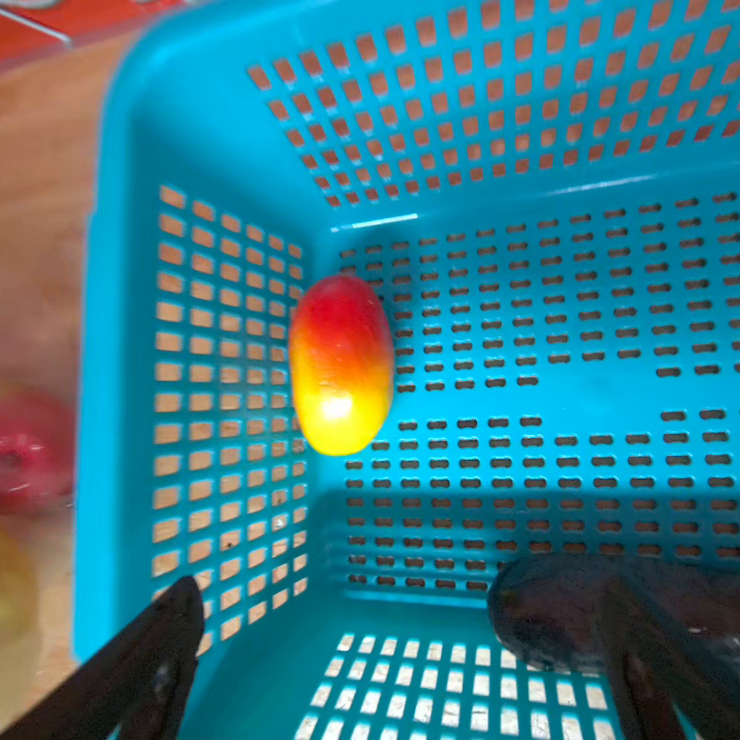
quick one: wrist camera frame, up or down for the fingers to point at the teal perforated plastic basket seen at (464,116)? up
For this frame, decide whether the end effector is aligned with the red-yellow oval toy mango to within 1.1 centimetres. no
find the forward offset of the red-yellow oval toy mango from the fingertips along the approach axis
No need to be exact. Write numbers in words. ten centimetres
